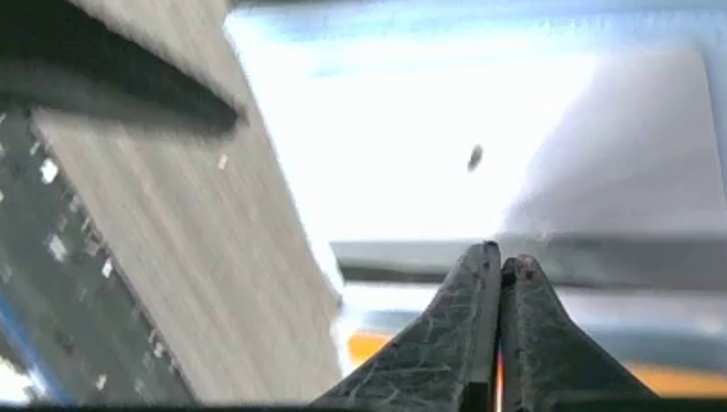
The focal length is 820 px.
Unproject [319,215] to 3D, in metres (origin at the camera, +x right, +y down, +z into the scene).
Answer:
(-0.008, 0.002, 0.177)

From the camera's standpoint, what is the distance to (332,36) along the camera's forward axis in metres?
0.151

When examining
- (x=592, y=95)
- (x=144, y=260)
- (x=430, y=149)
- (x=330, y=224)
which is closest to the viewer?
(x=592, y=95)

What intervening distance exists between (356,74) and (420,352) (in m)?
0.071

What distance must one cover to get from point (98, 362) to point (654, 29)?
21.4cm

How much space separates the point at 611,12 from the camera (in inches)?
4.78

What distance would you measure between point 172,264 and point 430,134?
103 millimetres

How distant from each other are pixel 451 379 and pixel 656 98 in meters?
0.063

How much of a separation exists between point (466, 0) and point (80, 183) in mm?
135

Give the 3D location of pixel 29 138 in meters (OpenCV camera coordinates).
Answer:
(-0.086, -0.018, 0.232)

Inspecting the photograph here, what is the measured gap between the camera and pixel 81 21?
103 millimetres

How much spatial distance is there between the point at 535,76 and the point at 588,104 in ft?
0.033

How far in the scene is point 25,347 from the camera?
0.289 m

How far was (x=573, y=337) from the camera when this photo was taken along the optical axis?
9.9 centimetres

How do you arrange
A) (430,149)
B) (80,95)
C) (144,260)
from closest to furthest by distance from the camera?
1. (80,95)
2. (430,149)
3. (144,260)

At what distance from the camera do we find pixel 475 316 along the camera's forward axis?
0.356 ft

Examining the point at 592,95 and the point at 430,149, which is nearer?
the point at 592,95

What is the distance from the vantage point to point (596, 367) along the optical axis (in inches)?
3.49

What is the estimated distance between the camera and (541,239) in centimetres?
15.1

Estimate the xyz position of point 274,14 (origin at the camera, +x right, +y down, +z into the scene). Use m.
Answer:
(-0.016, -0.036, 0.156)

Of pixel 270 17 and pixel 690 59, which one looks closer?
pixel 690 59

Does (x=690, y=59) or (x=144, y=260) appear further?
(x=144, y=260)

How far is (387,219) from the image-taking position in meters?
0.168
